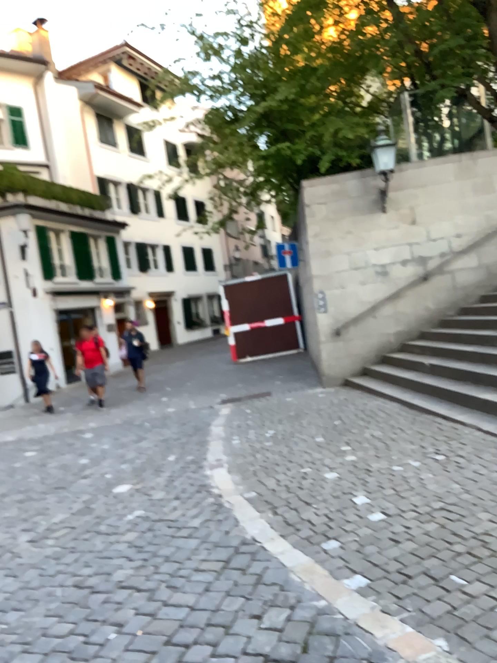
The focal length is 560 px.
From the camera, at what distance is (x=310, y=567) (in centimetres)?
304

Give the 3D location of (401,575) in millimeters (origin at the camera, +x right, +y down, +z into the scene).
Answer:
(771, 1255, 2793)

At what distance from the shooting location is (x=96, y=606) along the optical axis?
2.96 metres

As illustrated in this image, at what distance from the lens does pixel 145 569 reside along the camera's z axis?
3307mm

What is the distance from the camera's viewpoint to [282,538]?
3.48 meters

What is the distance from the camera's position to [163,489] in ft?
16.1

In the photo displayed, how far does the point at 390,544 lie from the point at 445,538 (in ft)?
0.98

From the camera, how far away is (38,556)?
3.74 m

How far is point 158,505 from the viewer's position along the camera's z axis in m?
4.51

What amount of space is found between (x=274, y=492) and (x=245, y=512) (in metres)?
0.41

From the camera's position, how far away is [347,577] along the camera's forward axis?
2859 mm

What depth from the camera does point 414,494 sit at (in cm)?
381

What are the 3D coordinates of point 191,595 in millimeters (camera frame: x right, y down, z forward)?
(-291, 1414, 2908)

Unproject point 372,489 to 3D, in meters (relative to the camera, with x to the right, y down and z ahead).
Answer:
(0.91, 1.19, 4.03)
